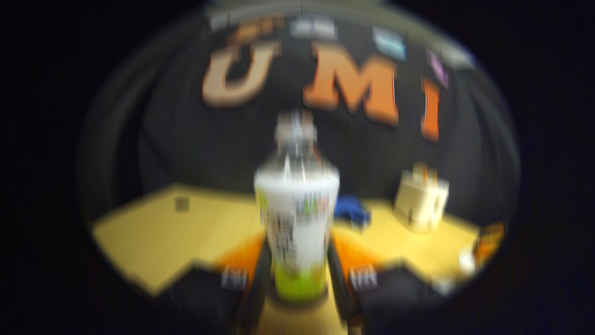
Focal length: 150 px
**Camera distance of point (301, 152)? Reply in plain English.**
9 cm from the camera.

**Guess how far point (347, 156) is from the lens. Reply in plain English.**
48 cm.

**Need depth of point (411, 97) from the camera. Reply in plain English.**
Roughly 43 cm from the viewpoint.

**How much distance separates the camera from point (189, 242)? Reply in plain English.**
Roughly 21 cm from the viewpoint.

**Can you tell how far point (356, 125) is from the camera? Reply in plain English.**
46 cm, roughly.

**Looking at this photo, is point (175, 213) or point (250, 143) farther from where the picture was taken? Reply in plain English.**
Point (250, 143), by depth.

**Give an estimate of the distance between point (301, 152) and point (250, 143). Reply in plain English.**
About 40 cm.

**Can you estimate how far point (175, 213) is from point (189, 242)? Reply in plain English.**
Approximately 16 cm.

